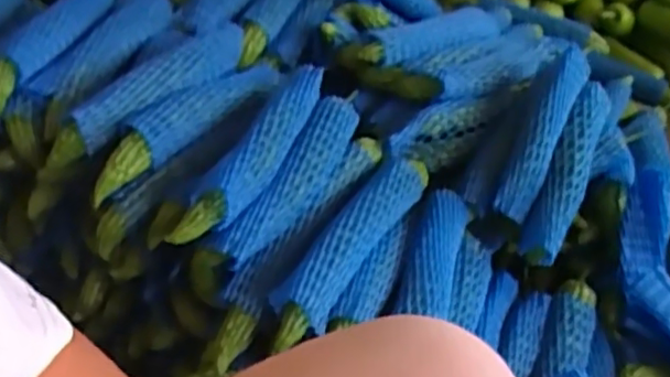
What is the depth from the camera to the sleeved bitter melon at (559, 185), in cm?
81.8
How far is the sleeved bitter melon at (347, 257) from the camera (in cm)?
72.0
